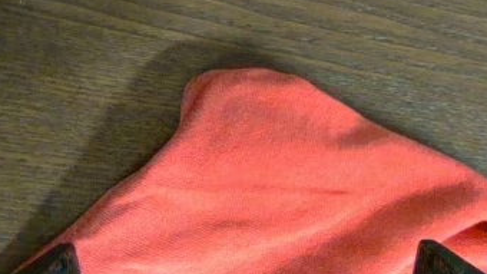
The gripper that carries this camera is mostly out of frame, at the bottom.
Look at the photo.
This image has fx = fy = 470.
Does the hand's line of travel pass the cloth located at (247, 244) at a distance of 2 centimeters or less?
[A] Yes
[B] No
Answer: [B]
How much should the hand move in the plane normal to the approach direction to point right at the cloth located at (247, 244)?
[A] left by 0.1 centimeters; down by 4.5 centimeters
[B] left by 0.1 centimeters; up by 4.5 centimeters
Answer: [A]
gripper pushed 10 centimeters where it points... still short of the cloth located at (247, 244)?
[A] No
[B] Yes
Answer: [A]
